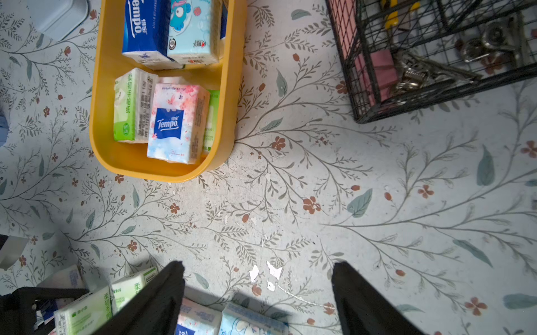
What's the approach distance from the fingertips to the light blue cartoon-printed packet at 243,321? (Unit: m)
0.05 meters
Left/right offset of the light blue cartoon-printed packet at 243,321 with respect to the end effector? (Unit: m)
left by 0.02 meters
Tell me if the green packet at 135,84 is further right than the fingers. Answer yes or no.
no
Tool tip moves 0.1 meters along its heading. Still short of the green packet at 135,84 afterwards? Answer yes or no.
yes
Looking at this wrist-camera photo, should the end effector go up or down to be pointed right at the green packet at 135,84?
up
